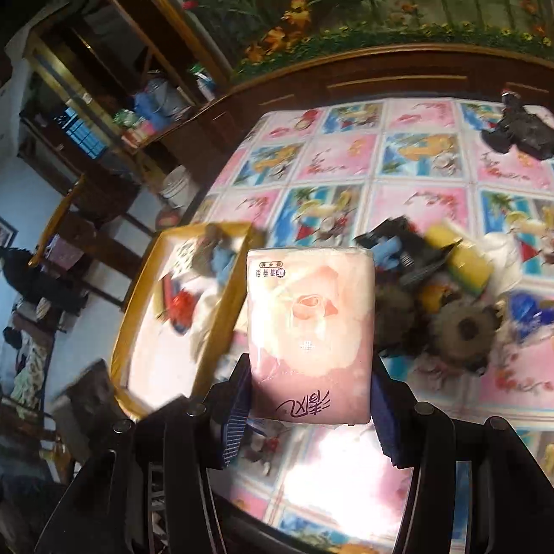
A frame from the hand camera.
Q1. What width must the gripper clear to close on the pink tissue pack? (Unit: centimeters)
A1. 5.2

Q2. What depth would a depth sensor at the camera report for the yellow tray? (Unit: centimeters)
A2. 37.0

